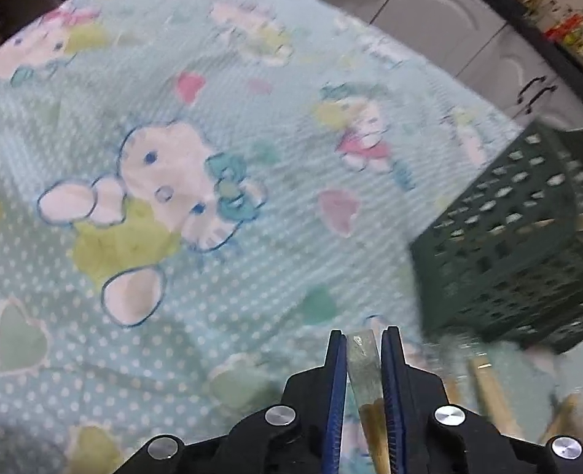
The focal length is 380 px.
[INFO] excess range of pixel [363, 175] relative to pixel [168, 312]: 11.3 centimeters
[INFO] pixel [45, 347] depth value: 11.9 centimeters
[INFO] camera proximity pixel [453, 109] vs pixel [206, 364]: pixel [206, 364]
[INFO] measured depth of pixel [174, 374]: 13.7 centimeters
